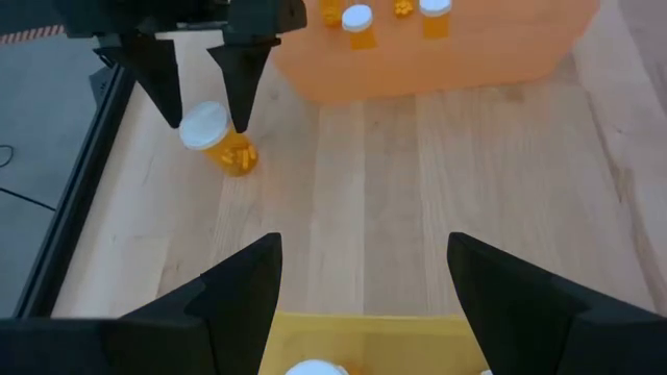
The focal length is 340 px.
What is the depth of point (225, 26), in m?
0.209
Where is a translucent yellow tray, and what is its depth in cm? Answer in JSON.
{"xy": [376, 345], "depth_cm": 24.0}
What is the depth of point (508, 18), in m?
0.328
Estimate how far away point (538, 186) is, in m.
0.258
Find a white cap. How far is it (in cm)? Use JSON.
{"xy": [202, 130], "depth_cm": 27.5}
